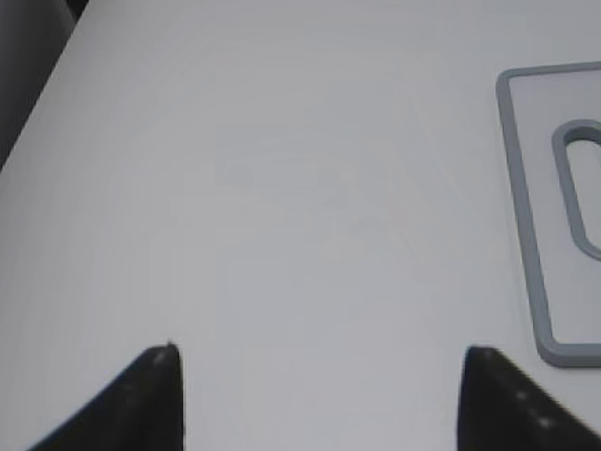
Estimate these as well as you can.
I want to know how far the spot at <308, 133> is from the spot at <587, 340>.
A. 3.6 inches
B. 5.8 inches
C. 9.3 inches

C

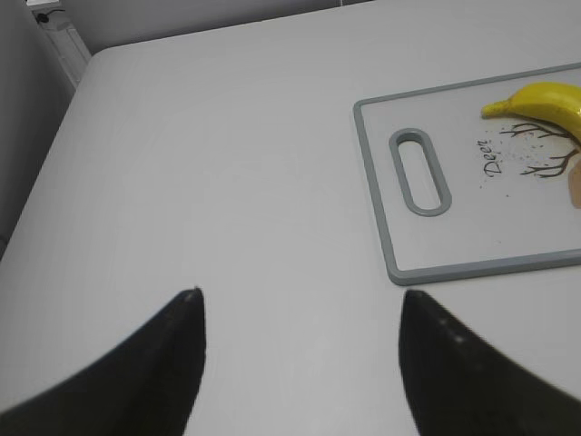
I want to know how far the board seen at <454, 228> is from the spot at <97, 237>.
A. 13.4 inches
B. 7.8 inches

A

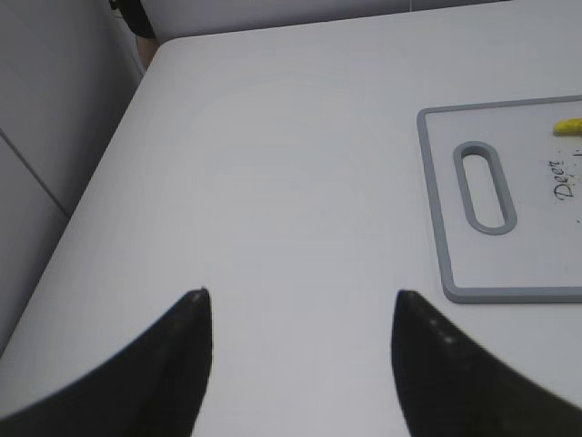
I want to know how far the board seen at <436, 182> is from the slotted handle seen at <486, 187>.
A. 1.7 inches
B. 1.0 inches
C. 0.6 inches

A

